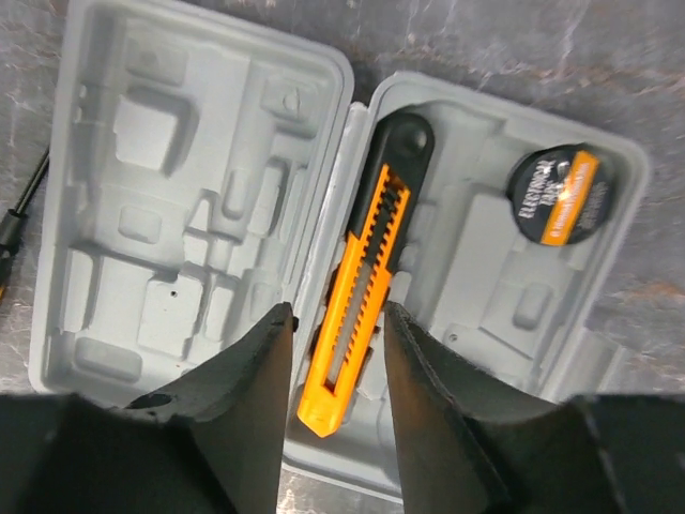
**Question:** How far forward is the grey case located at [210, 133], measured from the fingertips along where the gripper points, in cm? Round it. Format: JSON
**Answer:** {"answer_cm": 10}

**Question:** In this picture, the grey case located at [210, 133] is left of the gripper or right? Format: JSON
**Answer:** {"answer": "left"}

